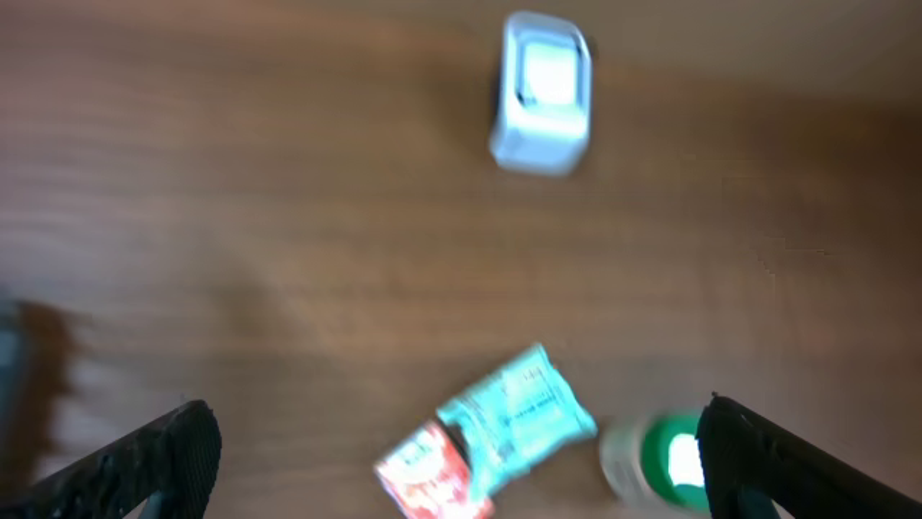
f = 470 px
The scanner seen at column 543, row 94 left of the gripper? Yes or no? No
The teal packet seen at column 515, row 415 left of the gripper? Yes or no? No
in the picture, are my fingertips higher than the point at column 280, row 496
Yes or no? Yes.
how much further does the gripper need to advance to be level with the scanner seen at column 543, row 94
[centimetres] 40.9 centimetres ahead.
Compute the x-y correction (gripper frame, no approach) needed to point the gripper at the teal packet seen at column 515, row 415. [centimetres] The gripper should go 4.1 centimetres to the right and 20.6 centimetres down.
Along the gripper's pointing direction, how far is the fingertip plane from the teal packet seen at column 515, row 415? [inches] About 8.4 inches along the axis.
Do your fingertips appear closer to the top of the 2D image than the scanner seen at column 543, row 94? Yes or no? No.
